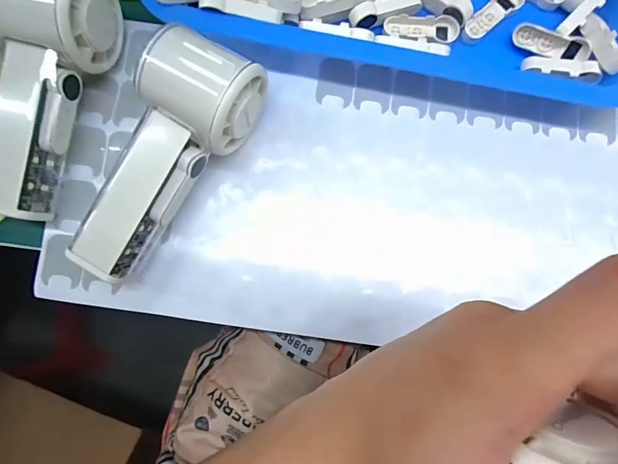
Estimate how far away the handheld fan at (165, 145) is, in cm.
22.2
